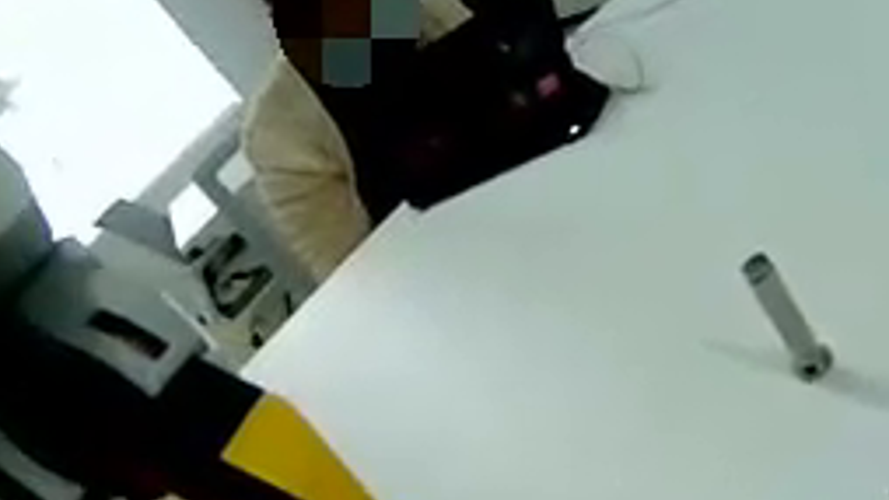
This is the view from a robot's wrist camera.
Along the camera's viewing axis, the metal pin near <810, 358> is 25.9 cm out.
